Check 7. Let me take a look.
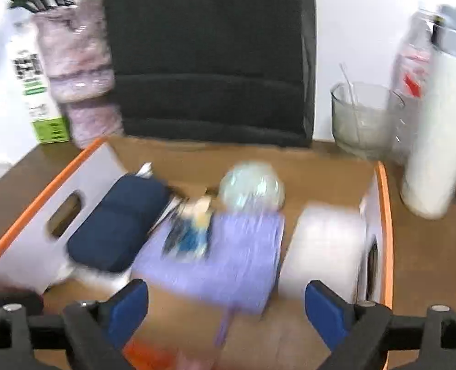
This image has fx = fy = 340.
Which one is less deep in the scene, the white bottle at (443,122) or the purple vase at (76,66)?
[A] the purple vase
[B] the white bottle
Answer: [B] the white bottle
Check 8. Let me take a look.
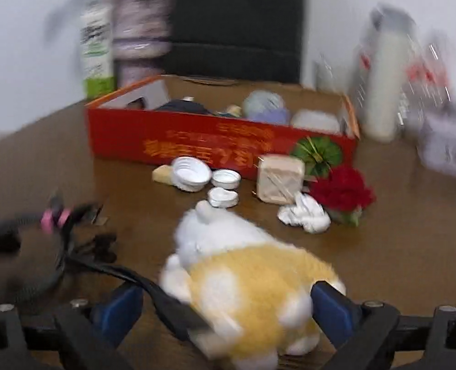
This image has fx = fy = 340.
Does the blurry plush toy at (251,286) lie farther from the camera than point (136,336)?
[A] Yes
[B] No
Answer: [B] No
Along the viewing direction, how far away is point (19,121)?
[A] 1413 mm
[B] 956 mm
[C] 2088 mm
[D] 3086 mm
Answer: [B] 956 mm
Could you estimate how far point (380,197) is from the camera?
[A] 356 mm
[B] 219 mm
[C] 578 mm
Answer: [A] 356 mm
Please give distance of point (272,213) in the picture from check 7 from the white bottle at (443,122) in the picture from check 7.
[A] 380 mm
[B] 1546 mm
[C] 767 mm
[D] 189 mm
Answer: [D] 189 mm
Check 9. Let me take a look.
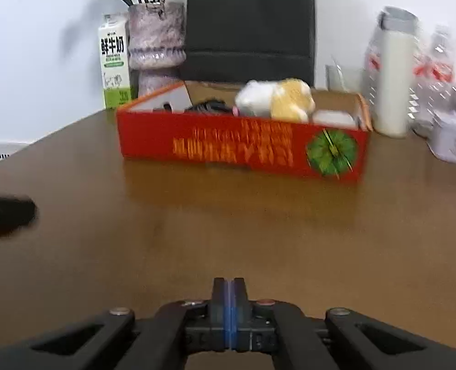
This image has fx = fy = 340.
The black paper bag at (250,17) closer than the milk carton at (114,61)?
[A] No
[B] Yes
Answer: [B] Yes
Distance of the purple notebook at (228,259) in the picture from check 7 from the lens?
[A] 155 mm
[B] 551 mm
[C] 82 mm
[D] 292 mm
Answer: [D] 292 mm
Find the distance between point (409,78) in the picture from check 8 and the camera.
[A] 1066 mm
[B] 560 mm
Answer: [B] 560 mm
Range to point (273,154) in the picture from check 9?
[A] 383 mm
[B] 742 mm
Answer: [A] 383 mm
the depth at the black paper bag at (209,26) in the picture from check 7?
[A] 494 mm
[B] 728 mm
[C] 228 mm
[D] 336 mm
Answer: [D] 336 mm
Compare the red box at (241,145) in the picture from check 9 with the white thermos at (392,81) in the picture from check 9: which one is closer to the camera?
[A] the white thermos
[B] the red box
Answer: [B] the red box
